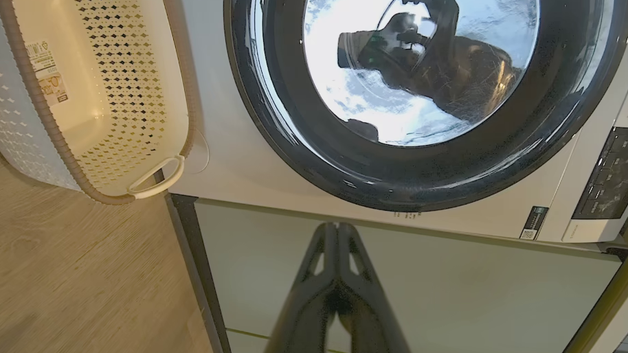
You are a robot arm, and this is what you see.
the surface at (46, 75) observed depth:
0.467 m
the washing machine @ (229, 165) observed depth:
0.629 m
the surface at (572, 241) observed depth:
0.513 m
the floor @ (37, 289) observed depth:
0.488 m
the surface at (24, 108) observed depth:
0.341 m
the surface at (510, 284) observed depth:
0.582 m
